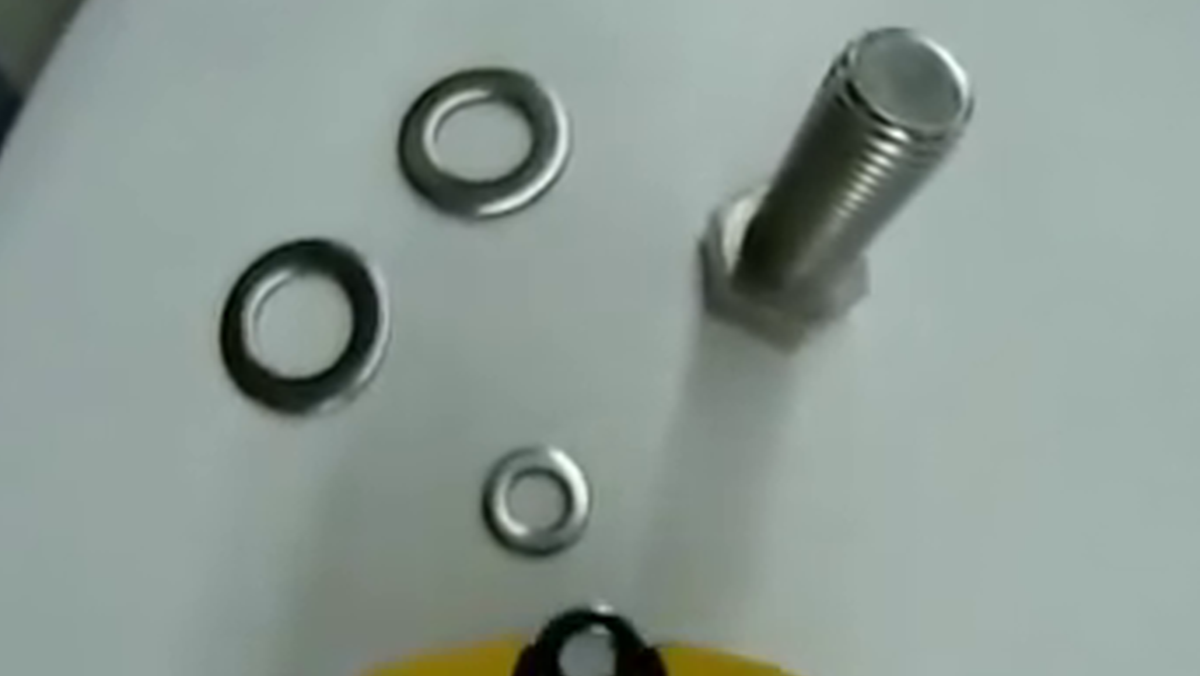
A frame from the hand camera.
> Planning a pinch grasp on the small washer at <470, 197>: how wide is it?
~35 mm
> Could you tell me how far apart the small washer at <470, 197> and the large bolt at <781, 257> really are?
~62 mm
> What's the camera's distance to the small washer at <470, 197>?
~145 mm
